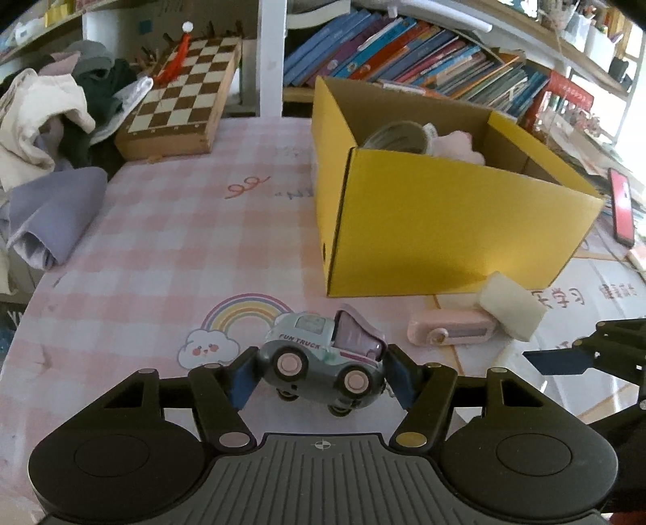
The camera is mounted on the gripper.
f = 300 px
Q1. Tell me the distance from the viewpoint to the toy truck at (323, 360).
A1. approx. 12.4 centimetres

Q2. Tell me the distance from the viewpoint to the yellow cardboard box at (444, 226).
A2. approx. 17.8 centimetres

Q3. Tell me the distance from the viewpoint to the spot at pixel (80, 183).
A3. approx. 22.7 centimetres

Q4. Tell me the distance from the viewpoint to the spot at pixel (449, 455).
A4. approx. 5.0 centimetres

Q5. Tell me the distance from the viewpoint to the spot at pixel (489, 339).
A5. approx. 20.9 centimetres

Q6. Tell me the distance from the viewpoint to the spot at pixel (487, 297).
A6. approx. 19.1 centimetres

